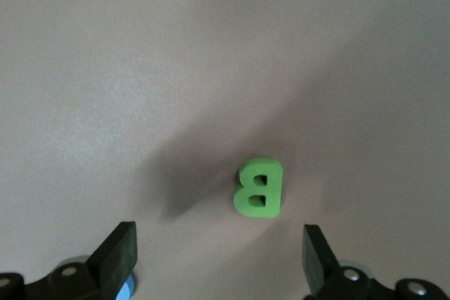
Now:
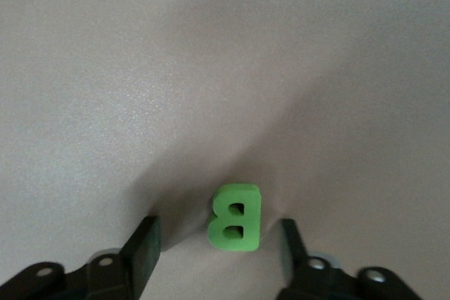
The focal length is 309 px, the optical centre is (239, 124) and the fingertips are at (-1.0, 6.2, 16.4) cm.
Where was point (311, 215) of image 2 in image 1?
[327, 187]
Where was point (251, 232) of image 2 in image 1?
[272, 201]
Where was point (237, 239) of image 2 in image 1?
[260, 206]
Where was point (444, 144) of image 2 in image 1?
[448, 126]
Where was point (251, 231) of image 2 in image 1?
[273, 200]
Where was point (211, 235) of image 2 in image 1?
[237, 202]
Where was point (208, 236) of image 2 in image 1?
[234, 203]
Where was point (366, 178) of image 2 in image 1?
[377, 156]
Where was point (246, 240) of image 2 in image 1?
[268, 207]
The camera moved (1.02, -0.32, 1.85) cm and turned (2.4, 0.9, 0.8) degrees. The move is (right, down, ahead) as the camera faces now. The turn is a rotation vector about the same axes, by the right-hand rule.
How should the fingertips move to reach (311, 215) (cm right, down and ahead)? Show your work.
Match in image 1: (327, 187)
Lens distortion: small
Corrected for the turn = (327, 187) rotated by (-2.4, -0.9, -0.8) degrees = (324, 199)
Disparity in y = 199 − 215 = -16 px
Pixels from centre = 199 − 124 = 75 px
Depth = (focal length × move down − pixels from centre × move ahead) ÷ disparity = (309 × (-0.32) − 75 × 1.85) ÷ (-16) = (-98.88 − 138.75) ÷ (-16) = -237.63 ÷ (-16) = 14.9 cm
Right of the camera = (x − centre x) × depth ÷ focal length = (311 − 239) × 14.9 ÷ 309 = 3.5 cm
Down from the camera = (y − centre y) × depth ÷ focal length = (215 − 124) × 14.9 ÷ 309 = 4.4 cm
From the fingertips = (right, down, depth) − fingertips = (3.5, 4.4, 14.9) − (-1.0, 6.2, 16.4) = (4.5, -1.8, -1.5) cm
If I closed now, would that point be between the fingertips? no
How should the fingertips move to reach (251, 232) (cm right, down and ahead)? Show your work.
Match in image 1: (272, 201)
Lens distortion: small
Corrected for the turn = (272, 201) rotated by (-2.4, -0.9, -0.8) degrees = (269, 214)
Disparity in x = 269 − 251 = 18 px
Pixels from centre = 269 − 239 = 30 px
Depth = (focal length × move right − pixels from centre × move ahead) ÷ disparity = (309 × 1.02 − 30 × 1.85) ÷ 18 = (315.18 − 55.5) ÷ 18 = 259.68 ÷ 18 = 14.4 cm
Right of the camera = (x − centre x) × depth ÷ focal length = (251 − 239) × 14.4 ÷ 309 = 0.6 cm
Down from the camera = (y − centre y) × depth ÷ focal length = (232 − 124) × 14.4 ÷ 309 = 5.0 cm
From the fingertips = (right, down, depth) − fingertips = (0.6, 5.0, 14.4) − (-1.0, 6.2, 16.4) = (1.6, -1.2, -2.0) cm
If I closed now, would that point be between the fingertips? maybe
